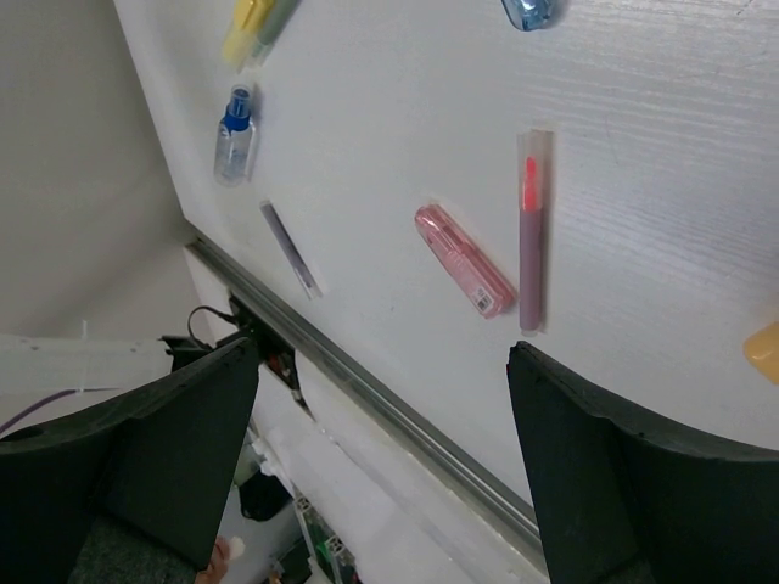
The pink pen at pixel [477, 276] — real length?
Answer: 0.084 m
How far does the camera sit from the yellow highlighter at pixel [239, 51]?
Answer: 0.407 m
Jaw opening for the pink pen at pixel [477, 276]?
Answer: 0.024 m
